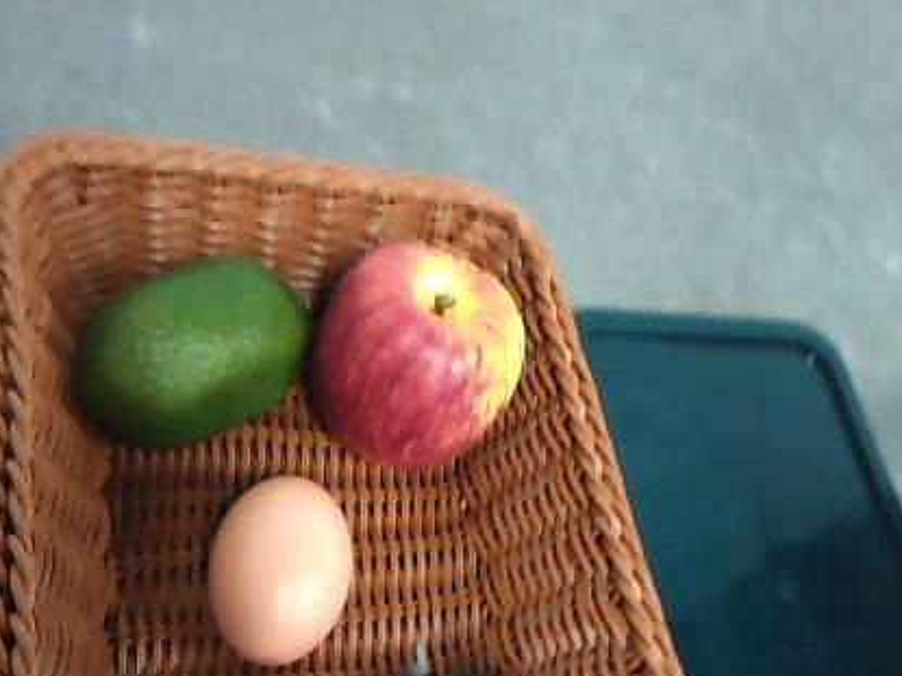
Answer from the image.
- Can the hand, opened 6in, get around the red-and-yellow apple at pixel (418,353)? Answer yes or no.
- yes
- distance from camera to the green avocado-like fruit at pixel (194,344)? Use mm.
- 301mm
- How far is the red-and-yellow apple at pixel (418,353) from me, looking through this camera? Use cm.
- 31.3cm
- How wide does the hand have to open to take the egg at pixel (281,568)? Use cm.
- 4.4cm
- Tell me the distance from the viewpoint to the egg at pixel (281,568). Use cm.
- 29.4cm
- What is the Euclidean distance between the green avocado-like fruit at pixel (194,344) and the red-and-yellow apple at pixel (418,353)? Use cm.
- 6.9cm
